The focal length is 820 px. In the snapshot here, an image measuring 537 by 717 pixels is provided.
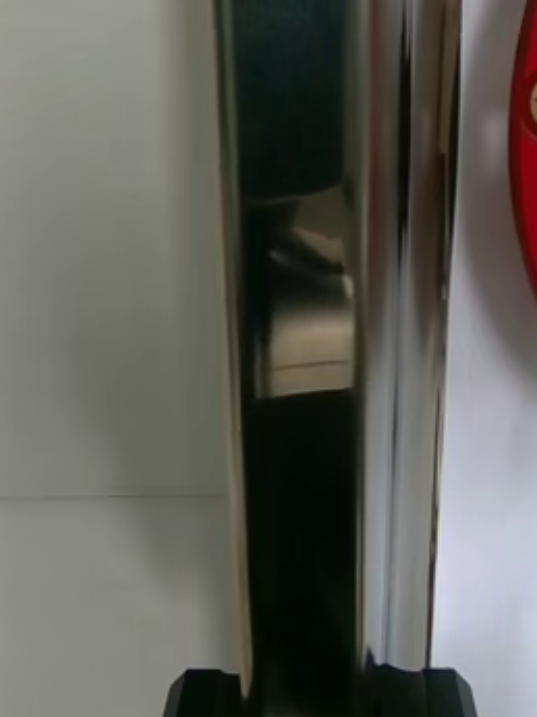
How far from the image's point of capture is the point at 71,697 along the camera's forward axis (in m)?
0.12

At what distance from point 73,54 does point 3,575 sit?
6.9 cm

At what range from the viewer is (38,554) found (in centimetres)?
11.3

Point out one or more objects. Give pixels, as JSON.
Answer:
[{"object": "metal tray", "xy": [309, 156]}]

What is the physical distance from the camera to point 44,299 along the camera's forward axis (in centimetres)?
9.8

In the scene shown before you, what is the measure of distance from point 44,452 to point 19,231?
0.095 feet

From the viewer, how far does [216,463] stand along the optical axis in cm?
10.7

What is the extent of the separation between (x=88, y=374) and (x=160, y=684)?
0.05 m

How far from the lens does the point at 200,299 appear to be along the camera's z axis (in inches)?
3.87

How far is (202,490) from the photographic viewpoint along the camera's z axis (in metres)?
0.11

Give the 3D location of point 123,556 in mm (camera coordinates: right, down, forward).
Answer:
(-19, 26, 113)

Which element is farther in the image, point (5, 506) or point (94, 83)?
point (5, 506)

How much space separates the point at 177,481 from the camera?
4.27 inches

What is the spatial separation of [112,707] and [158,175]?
0.08 meters

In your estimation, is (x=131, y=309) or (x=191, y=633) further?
(x=191, y=633)

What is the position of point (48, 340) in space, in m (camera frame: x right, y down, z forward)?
(-0.026, -0.002, 0.100)

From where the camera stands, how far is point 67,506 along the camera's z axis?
110 millimetres
